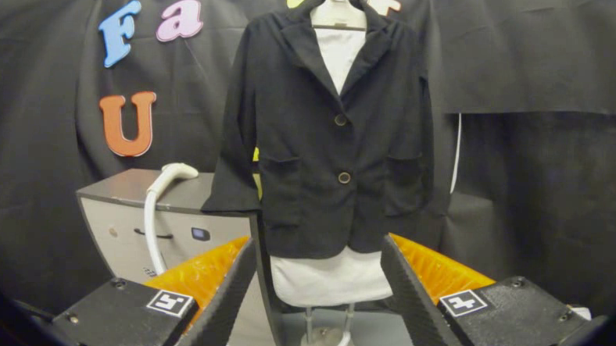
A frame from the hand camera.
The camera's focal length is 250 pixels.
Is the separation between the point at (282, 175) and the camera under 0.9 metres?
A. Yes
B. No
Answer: A. Yes
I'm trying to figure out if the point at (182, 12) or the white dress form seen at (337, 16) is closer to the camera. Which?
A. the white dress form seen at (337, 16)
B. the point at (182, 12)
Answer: A. the white dress form seen at (337, 16)
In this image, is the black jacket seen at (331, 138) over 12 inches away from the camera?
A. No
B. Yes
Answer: B. Yes
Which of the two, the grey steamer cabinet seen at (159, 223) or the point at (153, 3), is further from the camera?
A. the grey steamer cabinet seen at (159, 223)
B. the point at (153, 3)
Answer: B. the point at (153, 3)
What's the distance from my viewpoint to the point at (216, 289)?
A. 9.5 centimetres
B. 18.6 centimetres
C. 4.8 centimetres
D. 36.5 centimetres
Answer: A. 9.5 centimetres
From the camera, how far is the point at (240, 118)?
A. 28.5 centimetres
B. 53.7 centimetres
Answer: B. 53.7 centimetres
